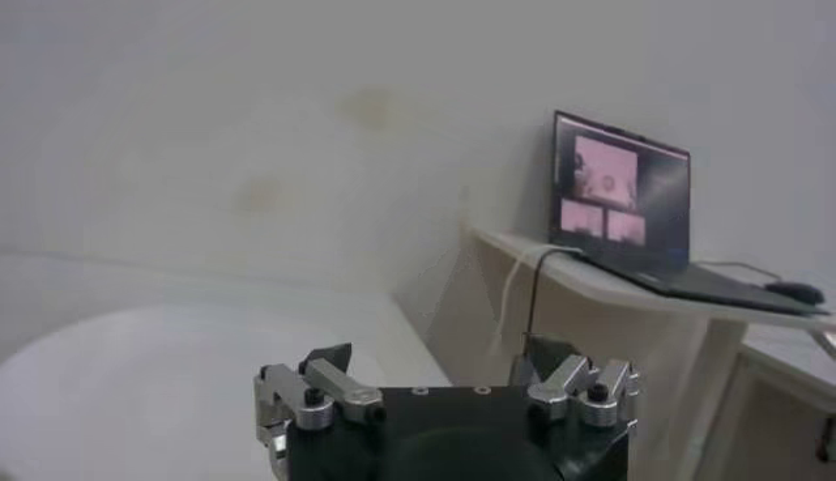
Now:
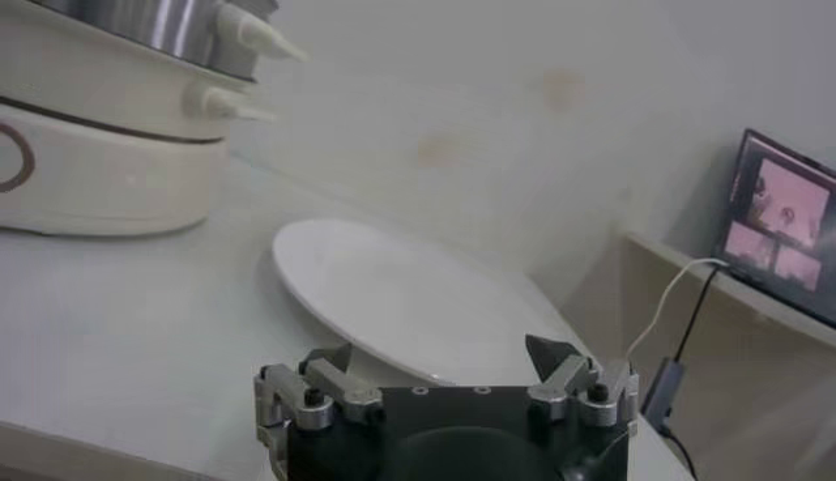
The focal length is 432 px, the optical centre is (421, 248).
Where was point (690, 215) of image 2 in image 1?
[528, 200]
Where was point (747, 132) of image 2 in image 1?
[557, 114]
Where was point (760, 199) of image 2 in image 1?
[581, 173]
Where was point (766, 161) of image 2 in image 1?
[578, 138]
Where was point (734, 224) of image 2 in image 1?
[564, 202]
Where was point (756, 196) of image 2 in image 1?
[578, 172]
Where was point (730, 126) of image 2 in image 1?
[541, 110]
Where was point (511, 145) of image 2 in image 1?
[336, 172]
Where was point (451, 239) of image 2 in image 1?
[300, 281]
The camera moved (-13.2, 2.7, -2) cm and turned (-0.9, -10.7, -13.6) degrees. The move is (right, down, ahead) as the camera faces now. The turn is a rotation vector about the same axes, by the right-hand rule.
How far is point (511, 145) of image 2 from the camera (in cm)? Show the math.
Match in image 1: (336, 172)
Lens distortion: small
Corrected for the turn = (336, 172) rotated by (0.9, 10.7, 13.6) degrees = (438, 158)
Parallax in x = 438 − 511 = -73 px
Pixels from centre = 438 − 421 = 17 px
Depth = (focal length × move right − pixels from centre × move ahead) / parallax = (432 × (-13.2) − 17 × (-2)) / (-73) = (-5702.4 − (-34)) / (-73) = -5668.4 / (-73) = 77.6 cm
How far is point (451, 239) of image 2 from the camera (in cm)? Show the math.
Match in image 1: (300, 281)
Lens distortion: small
Corrected for the turn = (300, 281) rotated by (0.9, 10.7, 13.6) degrees = (380, 254)
Parallax in x = 380 − 451 = -71 px
Pixels from centre = 380 − 421 = -41 px
Depth = (focal length × move right − pixels from centre × move ahead) / parallax = (432 × (-13.2) − (-41) × (-2)) / (-71) = (-5702.4 − 82) / (-71) = -5784.4 / (-71) = 81.5 cm
